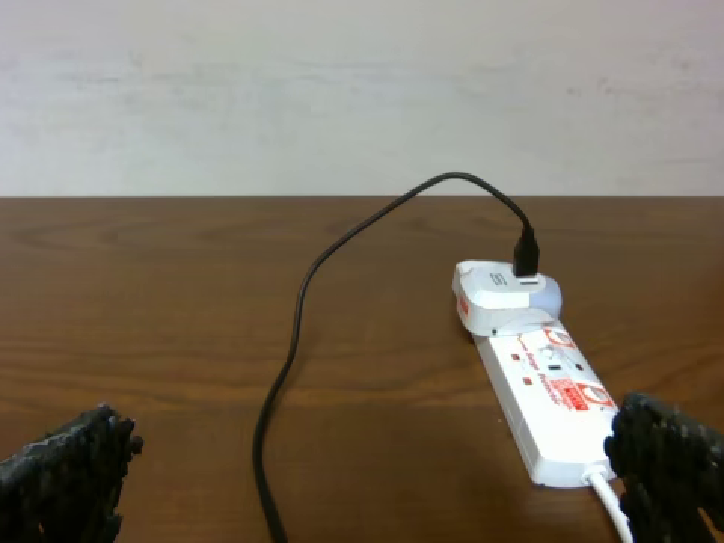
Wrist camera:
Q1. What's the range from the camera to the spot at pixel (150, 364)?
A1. 14 in.

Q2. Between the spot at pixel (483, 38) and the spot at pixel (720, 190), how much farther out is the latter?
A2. 4 in.

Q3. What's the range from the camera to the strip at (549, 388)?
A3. 12 in.

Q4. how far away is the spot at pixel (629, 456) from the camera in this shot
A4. 3 in.

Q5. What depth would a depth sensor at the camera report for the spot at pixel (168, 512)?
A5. 10 in.

